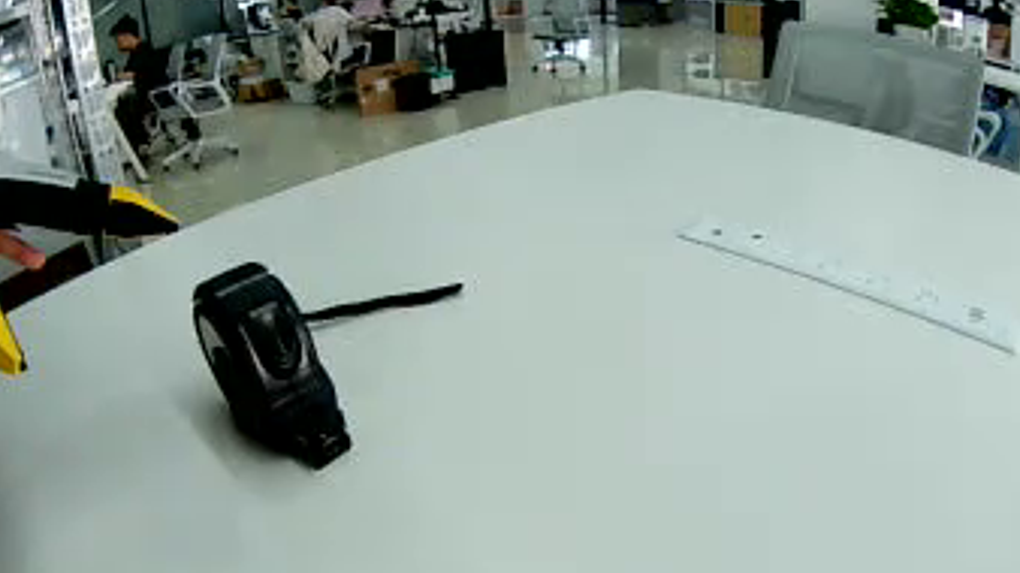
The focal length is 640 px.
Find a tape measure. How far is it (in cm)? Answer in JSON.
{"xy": [264, 357], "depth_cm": 29.7}
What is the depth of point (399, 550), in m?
0.262
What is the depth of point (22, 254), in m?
0.303
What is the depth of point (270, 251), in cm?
55.8
